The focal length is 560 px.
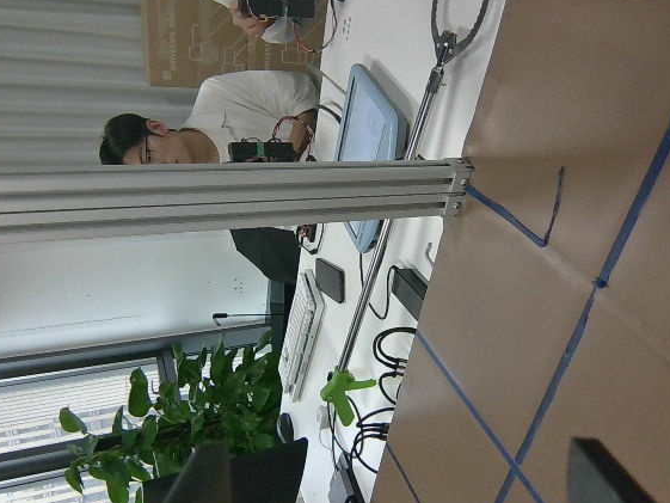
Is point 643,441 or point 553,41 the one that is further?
point 553,41

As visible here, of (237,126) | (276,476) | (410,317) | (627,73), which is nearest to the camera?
(627,73)

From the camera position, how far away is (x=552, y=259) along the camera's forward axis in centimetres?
53.5

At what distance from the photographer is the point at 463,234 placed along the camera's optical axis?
0.668m

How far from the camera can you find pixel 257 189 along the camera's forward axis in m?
0.550

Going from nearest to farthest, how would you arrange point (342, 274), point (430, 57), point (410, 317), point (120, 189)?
point (120, 189), point (430, 57), point (410, 317), point (342, 274)

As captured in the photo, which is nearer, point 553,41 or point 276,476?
point 553,41

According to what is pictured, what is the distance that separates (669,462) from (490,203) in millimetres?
301

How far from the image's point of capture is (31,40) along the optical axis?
2714 mm

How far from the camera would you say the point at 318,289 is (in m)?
1.361

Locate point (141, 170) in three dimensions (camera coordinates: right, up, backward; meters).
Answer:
(-0.175, 0.074, -0.509)

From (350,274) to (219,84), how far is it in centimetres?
75.1

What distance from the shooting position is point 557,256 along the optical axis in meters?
0.529

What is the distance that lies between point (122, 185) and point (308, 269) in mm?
928

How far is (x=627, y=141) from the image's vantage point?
1.464 ft

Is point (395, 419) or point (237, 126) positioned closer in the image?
point (395, 419)

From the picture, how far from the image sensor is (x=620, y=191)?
45.6 cm

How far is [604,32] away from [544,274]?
22.6cm

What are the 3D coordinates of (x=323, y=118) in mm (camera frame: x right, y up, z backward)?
(-27, 300, -1261)

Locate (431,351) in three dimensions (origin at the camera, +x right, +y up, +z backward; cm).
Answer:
(13.3, -13.8, -76.2)

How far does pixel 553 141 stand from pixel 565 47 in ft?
0.278

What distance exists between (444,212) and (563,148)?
0.167m

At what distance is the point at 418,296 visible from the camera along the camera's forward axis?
0.869 meters
